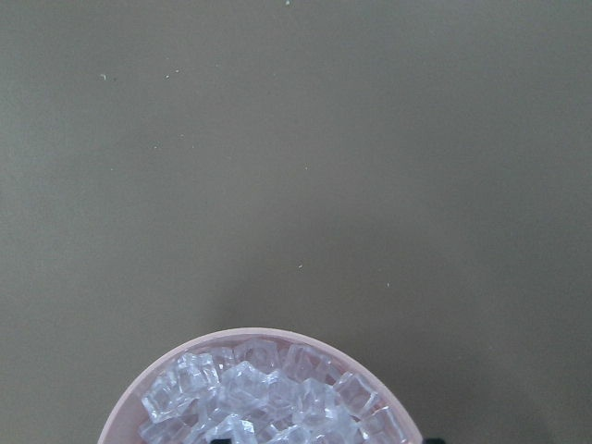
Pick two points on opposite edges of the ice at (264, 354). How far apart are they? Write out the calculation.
Real span ≈ 2.8 cm
Edge pixels: (240, 344), (279, 361)
Apparent span = √((279 − 240)² + (361 − 344)²) = 43 px
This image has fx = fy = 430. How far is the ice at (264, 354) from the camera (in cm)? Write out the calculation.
Distance from the camera = focal length × real span / apparent span = 430 × 2.8 / 43 = 28.0 cm
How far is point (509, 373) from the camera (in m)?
0.312
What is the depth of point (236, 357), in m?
0.279
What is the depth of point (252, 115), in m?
0.363
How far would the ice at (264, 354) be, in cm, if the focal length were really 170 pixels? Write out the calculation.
Distance from the camera = focal length × real span / apparent span = 170 × 2.8 / 43 = 11.1 cm
